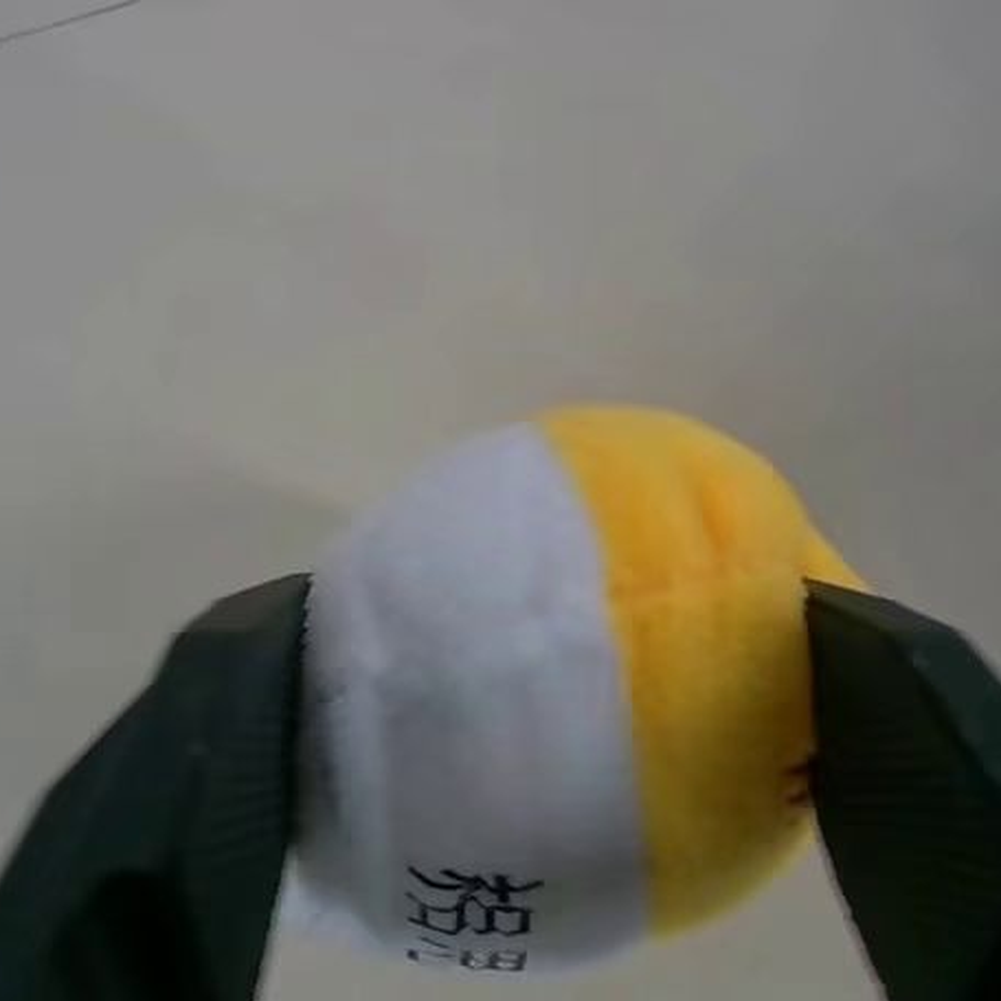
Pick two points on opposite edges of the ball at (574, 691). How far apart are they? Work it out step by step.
True span ≈ 5.0 cm
Opposite edges: (306, 677), (808, 704)
Span in pixels = √((808 - 306)² + (704 - 677)²) = 503 px
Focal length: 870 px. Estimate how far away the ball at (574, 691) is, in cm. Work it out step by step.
Distance from the camera = focal length · true span / span in pixels = 870 · 5.0 / 503 = 8.6 cm
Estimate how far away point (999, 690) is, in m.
0.069
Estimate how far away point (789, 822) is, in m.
0.088
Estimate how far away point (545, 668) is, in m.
0.079
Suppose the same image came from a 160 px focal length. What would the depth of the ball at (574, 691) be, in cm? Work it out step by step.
Distance from the camera = focal length · true span / span in pixels = 160 · 5.0 / 503 = 1.6 cm
